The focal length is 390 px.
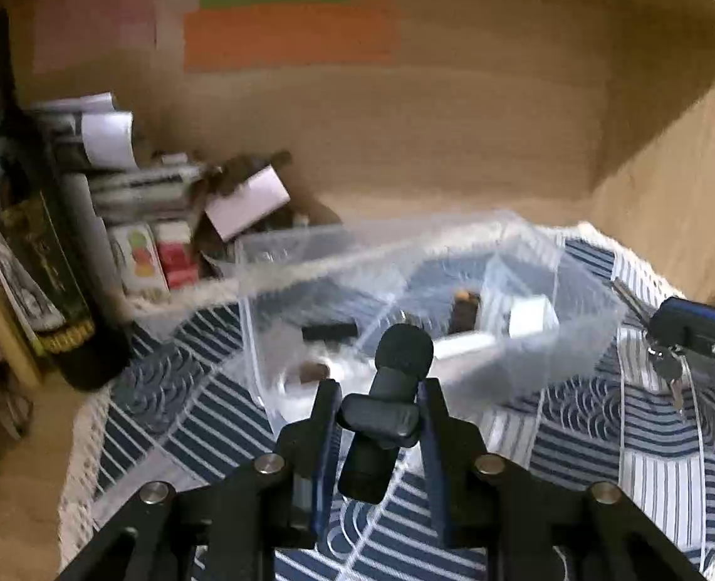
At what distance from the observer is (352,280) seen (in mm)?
365

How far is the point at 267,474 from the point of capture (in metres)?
0.076

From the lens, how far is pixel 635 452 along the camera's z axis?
0.686 ft

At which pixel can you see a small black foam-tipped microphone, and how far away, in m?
[386, 398], 0.114 m

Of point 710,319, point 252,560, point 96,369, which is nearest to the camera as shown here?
point 252,560

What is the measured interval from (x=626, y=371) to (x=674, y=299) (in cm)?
14.3

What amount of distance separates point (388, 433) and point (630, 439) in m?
0.236

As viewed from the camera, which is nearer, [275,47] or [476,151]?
[275,47]

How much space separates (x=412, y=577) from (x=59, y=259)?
0.284 m

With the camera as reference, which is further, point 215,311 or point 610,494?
point 215,311

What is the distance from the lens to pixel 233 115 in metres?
0.337

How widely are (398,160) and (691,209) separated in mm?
352

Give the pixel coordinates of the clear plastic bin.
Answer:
(563,291)

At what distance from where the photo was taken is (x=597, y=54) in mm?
354

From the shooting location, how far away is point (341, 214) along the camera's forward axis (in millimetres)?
429

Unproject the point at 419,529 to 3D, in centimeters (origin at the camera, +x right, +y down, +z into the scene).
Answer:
(3.3, 13.3, 18.3)

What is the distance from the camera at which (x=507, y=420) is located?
24.2cm

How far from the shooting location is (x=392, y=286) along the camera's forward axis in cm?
36.6

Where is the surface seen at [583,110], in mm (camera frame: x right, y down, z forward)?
(293, -239, 403)
